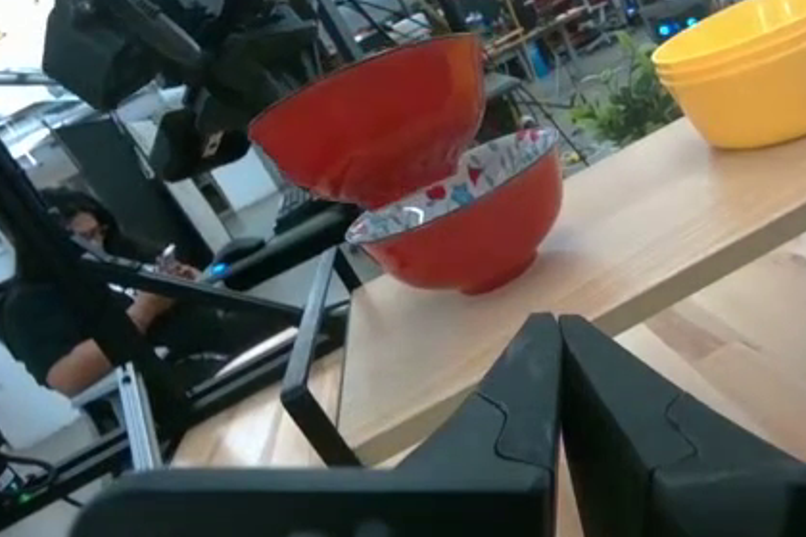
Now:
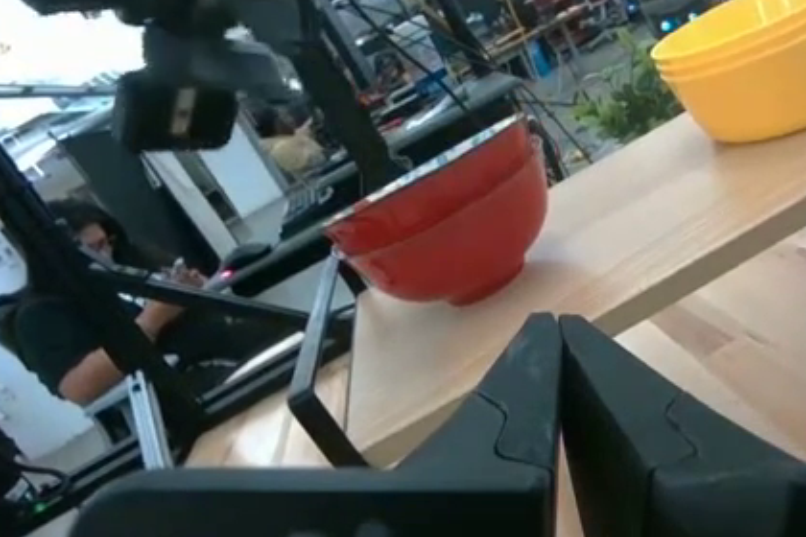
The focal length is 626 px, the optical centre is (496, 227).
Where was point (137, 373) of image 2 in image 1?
[127, 365]
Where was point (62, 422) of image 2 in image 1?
[48, 413]
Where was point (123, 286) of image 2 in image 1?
[114, 277]
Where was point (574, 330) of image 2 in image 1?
on the gripper
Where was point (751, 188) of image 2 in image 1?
[748, 194]
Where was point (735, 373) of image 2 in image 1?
[728, 378]
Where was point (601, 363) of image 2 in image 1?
on the gripper
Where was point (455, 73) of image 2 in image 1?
hidden
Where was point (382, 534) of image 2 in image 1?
on the gripper
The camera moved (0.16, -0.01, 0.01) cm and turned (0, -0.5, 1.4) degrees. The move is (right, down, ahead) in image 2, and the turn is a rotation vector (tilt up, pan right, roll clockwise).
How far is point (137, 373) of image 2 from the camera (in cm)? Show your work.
Match in image 1: (127, 365)
Lens distortion: small
Corrected for the turn = (127, 365) rotated by (0, 0.5, -1.4) degrees = (138, 373)
Shift in x = 138 - 137 = 1 px, too small to triangulate
Depth by eye: about 72.4 cm
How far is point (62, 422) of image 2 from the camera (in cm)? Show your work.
Match in image 1: (48, 413)
Lens distortion: small
Corrected for the turn = (48, 413) rotated by (0, 0.5, -1.4) degrees = (61, 423)
Shift in x = 61 - 62 = -1 px, too small to triangulate
Depth by eye: about 338.3 cm
